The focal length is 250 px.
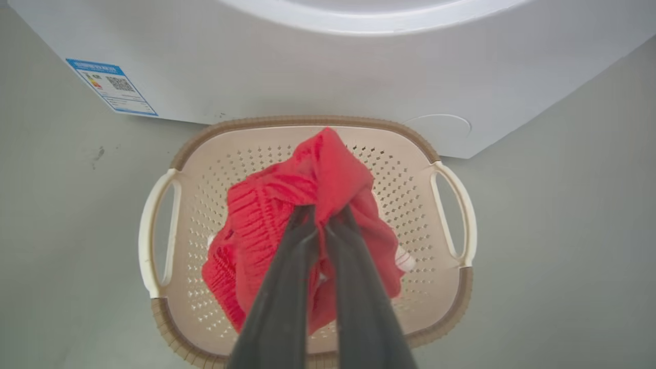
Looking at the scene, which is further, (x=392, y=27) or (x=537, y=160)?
(x=537, y=160)

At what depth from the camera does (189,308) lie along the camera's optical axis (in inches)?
9.47

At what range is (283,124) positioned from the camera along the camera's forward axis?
0.297 meters

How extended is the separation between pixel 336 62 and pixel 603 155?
2.245 ft

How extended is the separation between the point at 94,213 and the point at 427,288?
0.473 m

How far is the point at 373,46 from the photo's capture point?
247 mm

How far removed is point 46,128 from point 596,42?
749 mm

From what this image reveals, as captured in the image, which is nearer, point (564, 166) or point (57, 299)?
point (57, 299)

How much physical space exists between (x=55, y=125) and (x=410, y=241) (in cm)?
60.0

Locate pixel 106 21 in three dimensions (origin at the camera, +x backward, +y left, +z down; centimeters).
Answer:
(-23.8, 22.0, -15.5)

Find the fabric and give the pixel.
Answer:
(287, 205)

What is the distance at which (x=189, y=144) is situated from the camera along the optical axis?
25.8 cm

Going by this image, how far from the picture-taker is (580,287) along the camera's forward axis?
1.376 ft

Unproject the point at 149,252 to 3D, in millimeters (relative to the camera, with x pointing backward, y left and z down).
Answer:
(-199, 143, 61)

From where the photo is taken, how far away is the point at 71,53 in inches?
10.97

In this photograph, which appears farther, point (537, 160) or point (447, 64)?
point (537, 160)

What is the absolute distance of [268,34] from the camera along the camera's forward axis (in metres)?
0.243

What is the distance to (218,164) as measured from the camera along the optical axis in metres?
0.309
